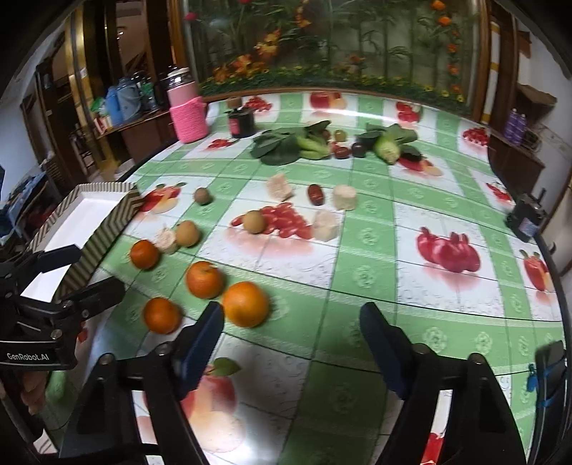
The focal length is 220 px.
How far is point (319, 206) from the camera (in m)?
0.247
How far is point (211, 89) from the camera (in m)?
1.060
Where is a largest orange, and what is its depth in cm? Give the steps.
Pixel: (245, 302)
Opposite edges: (228, 287), (262, 321)
Size in pixels = sqrt((262 - 228)^2 + (321 - 287)^2) = 48 px
Physical size: about 3.3 cm
Distance = focal length * physical size / size in pixels = 220 * 3.3 / 48 = 15.1 cm
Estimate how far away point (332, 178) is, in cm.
28.8
